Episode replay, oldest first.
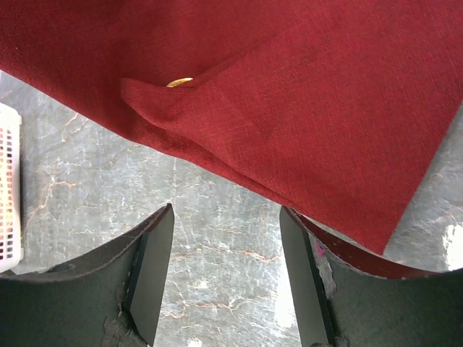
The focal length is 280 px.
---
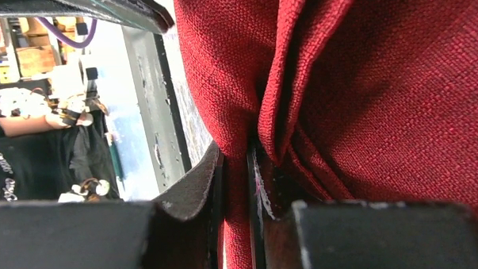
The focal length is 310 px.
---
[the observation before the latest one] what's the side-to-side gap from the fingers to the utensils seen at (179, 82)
Left by 42 mm.
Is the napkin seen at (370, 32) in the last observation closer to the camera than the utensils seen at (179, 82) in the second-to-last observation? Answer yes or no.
Yes.
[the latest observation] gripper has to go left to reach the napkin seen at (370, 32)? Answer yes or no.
No.
